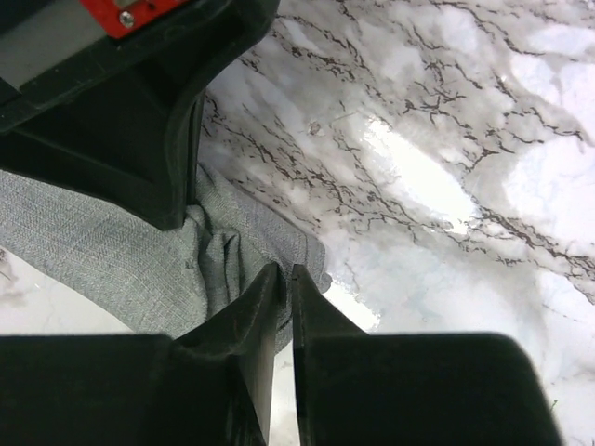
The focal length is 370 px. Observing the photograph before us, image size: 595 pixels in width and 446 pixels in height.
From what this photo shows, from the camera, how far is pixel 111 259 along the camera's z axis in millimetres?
160

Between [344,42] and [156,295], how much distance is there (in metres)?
0.136

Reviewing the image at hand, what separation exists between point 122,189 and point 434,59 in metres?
0.138

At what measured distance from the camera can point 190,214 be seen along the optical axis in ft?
0.531

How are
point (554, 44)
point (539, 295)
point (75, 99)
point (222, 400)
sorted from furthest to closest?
1. point (539, 295)
2. point (554, 44)
3. point (75, 99)
4. point (222, 400)

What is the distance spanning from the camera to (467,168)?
167 mm

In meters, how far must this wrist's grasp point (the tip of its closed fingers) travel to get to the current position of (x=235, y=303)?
0.048

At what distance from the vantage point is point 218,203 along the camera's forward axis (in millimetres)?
164

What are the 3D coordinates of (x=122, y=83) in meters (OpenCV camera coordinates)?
(-0.047, -0.037, 0.095)

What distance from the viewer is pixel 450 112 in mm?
160

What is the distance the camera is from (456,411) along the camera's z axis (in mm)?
30

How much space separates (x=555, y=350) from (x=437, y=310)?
0.225ft

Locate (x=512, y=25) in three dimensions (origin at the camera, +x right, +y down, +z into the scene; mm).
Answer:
(88, -83, 150)

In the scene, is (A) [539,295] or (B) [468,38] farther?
(A) [539,295]

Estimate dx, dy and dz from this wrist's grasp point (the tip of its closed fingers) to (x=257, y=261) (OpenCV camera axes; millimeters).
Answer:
(-13, -3, 13)

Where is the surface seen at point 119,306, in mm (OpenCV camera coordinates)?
(-81, 36, 162)

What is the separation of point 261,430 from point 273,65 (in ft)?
0.455

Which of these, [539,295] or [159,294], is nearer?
[159,294]

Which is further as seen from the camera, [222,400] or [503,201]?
[503,201]

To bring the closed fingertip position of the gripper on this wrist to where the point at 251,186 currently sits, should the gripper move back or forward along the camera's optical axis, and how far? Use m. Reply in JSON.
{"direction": "forward", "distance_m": 0.025}

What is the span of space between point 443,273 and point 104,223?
163mm

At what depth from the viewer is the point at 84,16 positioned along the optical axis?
5.7 centimetres

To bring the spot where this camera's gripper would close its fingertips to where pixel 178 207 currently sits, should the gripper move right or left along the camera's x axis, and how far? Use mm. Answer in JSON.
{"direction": "left", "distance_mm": 43}

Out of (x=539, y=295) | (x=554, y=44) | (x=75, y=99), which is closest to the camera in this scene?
(x=75, y=99)

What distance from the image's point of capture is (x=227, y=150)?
0.556 ft

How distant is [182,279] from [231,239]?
0.028 metres

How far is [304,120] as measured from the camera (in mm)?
164
